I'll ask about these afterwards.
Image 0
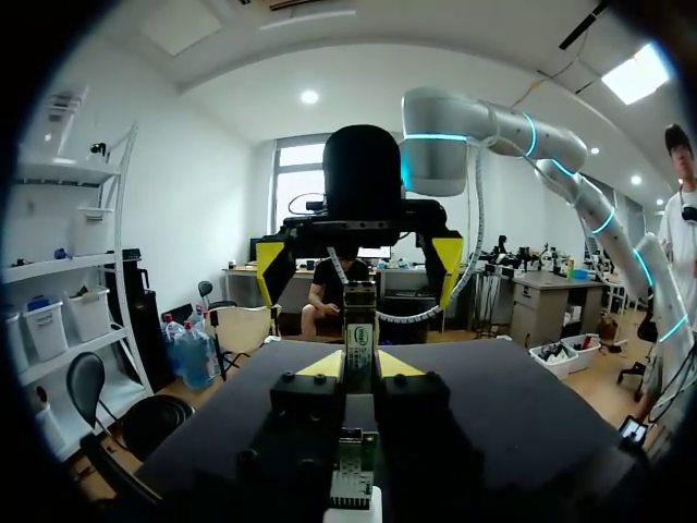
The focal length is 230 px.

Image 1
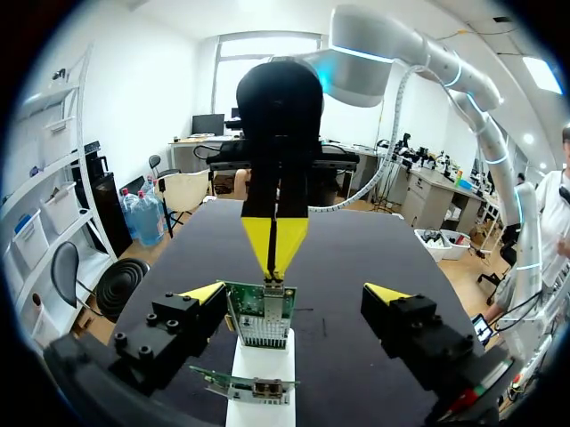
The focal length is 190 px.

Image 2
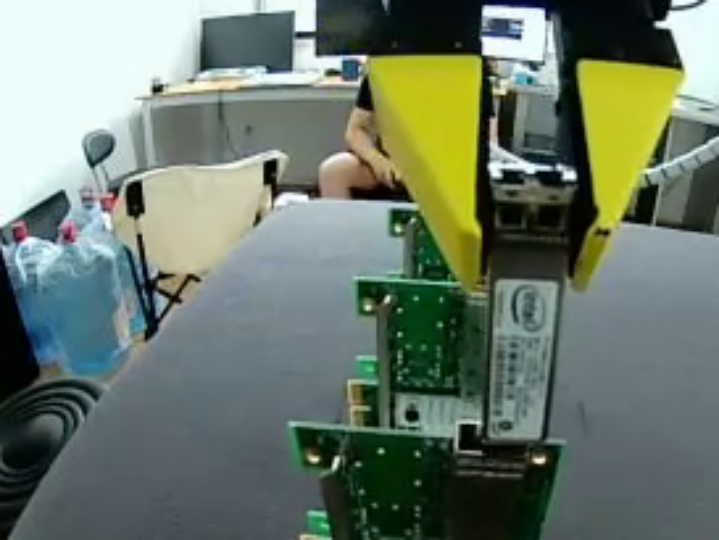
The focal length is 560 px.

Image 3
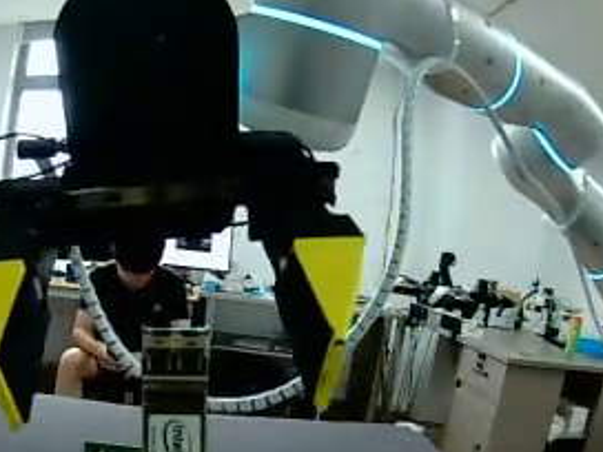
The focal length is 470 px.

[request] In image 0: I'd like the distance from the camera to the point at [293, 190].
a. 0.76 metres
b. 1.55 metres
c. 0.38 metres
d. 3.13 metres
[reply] d.
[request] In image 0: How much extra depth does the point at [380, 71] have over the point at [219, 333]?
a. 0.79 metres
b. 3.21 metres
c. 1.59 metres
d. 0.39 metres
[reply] d.
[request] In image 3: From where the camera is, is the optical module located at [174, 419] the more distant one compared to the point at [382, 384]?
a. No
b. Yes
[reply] a.
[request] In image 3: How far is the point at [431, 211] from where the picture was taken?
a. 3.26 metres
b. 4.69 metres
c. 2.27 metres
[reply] a.
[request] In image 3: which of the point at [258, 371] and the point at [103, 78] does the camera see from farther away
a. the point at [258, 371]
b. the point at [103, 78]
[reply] a.
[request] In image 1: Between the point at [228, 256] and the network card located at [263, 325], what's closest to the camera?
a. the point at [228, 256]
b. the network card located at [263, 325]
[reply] b.
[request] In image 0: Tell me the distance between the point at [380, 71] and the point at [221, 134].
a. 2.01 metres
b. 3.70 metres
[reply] a.
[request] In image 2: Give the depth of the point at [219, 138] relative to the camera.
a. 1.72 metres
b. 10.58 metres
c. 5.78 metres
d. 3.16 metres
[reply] d.
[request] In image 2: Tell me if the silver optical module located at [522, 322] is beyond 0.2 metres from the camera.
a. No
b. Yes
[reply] a.
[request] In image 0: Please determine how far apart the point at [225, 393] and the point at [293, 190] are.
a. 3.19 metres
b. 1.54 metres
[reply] a.
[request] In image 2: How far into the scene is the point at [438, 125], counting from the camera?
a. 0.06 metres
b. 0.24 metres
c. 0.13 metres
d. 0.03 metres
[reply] c.
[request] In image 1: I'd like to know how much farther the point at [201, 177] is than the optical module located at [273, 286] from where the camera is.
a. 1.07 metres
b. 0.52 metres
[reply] a.
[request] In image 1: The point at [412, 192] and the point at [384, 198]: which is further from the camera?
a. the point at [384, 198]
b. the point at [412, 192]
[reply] a.
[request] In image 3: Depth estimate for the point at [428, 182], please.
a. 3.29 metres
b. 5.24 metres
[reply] a.
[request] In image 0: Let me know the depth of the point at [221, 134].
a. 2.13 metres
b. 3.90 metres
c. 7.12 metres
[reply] a.
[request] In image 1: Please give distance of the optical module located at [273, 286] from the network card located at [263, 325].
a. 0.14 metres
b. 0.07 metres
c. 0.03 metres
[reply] b.
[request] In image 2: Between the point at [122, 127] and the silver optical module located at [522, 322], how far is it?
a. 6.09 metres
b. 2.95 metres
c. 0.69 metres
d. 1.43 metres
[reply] b.
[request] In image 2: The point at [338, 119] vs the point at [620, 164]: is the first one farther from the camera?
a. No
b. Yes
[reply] b.
